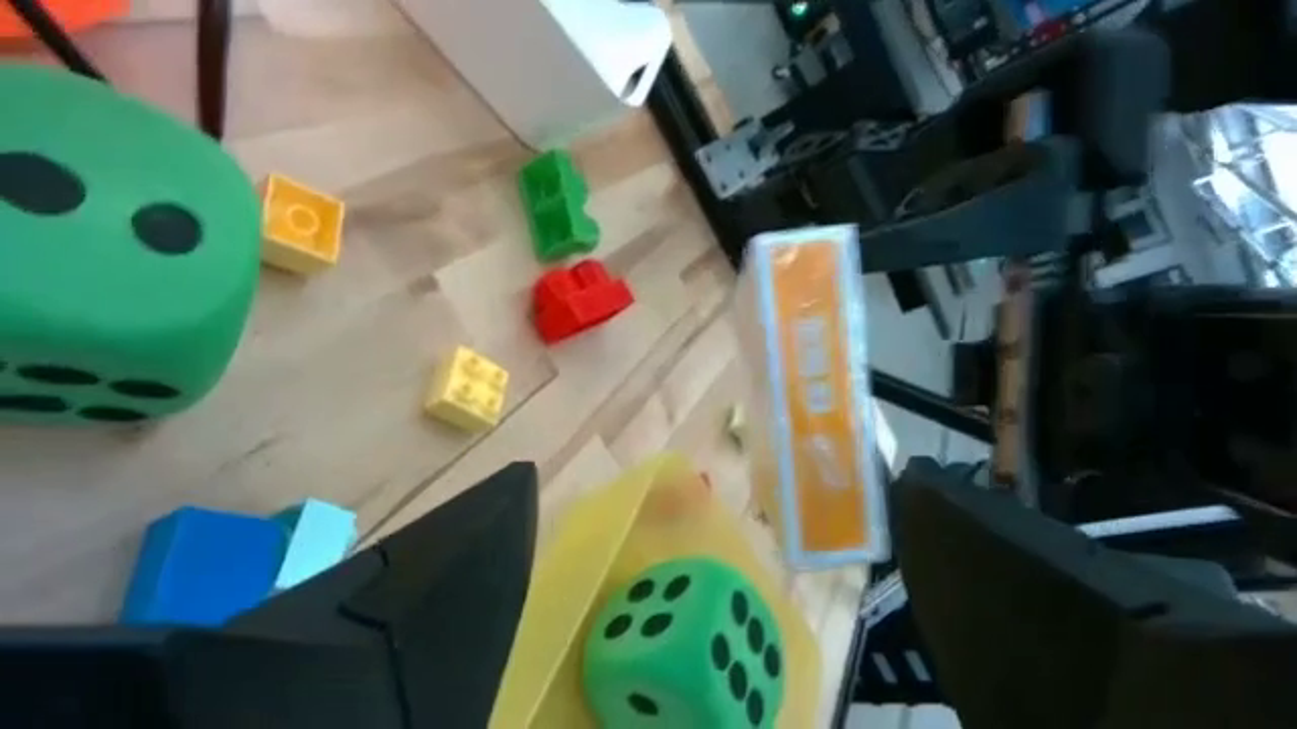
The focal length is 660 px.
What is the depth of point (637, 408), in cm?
45.4
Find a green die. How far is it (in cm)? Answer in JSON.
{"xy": [681, 671], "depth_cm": 30.2}
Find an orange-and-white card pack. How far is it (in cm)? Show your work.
Pixel: (799, 306)
Endpoints: (791, 231), (826, 568)
Size in the image = sqrt((826 - 791)**2 + (568 - 231)**2) = 339 px
Physical size ~ 6.7 cm
Depth = focal length * physical size / size in the image = 660 * 6.7 / 339 = 13.0 cm
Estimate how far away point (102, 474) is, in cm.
21.9
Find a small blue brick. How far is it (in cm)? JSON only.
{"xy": [213, 549], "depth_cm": 21.0}
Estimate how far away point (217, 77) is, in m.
0.287
